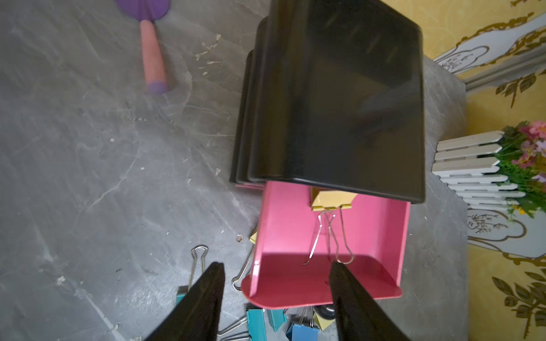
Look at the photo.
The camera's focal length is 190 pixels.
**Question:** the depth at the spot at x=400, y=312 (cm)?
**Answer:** 41.0 cm

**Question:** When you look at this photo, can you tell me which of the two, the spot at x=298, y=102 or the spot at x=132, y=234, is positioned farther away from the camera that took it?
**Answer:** The spot at x=132, y=234

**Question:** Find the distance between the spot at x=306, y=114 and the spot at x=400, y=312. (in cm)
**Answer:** 49.1 cm

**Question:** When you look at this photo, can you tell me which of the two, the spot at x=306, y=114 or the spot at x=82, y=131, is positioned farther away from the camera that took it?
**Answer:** The spot at x=82, y=131

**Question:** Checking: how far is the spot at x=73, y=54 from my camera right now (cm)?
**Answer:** 25.0 cm

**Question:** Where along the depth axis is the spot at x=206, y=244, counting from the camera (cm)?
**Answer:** 28.3 cm

